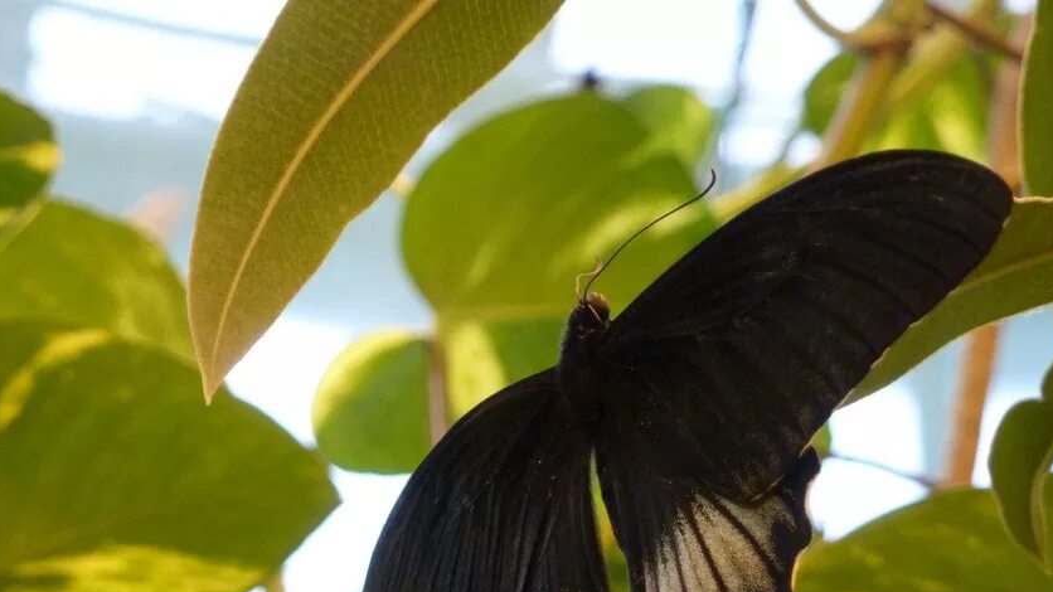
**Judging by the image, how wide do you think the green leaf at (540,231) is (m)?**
About 0.05 metres

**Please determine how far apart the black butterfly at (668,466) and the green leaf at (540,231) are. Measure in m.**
About 0.13 metres

